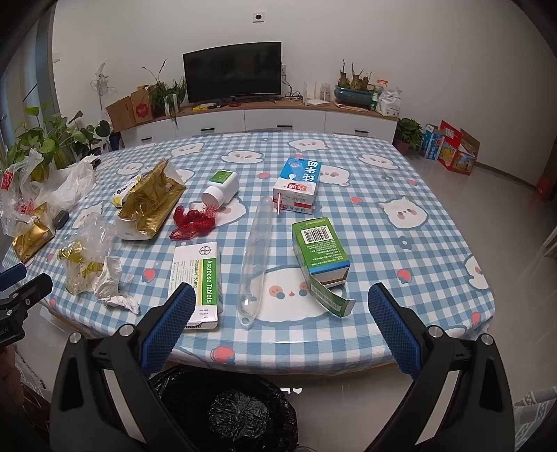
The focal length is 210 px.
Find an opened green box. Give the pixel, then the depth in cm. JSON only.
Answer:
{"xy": [320, 253], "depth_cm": 23.0}

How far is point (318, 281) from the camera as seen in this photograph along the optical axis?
206 millimetres

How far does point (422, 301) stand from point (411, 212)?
191 mm

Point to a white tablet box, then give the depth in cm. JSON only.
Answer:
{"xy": [200, 278], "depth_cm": 23.4}

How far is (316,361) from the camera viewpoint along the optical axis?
19.1 cm

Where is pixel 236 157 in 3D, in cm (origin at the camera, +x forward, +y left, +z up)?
(49.4, 11.6, 16.8)

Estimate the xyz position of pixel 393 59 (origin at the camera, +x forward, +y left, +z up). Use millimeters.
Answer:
(1168, -882, 1343)

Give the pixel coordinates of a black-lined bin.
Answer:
(226,410)

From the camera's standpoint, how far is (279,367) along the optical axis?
0.191 metres

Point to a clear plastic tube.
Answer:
(256, 257)

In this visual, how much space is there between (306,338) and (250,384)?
0.253 m

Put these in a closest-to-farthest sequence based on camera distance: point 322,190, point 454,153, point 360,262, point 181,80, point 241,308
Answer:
1. point 241,308
2. point 360,262
3. point 322,190
4. point 181,80
5. point 454,153

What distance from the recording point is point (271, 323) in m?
0.221

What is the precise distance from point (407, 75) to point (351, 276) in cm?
191.7

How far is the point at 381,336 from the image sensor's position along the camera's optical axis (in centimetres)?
20.4

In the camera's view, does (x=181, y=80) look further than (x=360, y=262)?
Yes

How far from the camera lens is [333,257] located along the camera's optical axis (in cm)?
22.7

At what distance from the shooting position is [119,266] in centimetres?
22.3

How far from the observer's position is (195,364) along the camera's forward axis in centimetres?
20.3

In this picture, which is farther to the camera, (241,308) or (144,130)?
(144,130)

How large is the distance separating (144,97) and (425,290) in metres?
1.887
